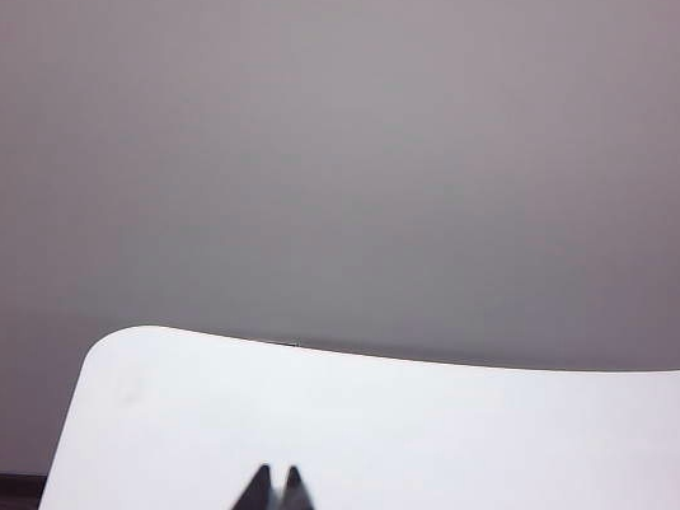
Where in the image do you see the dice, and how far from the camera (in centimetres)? Can't see any dice.
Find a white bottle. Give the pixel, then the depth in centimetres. No white bottle in view.
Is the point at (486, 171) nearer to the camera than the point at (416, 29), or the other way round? point at (416, 29)
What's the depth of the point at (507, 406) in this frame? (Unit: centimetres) 50.3
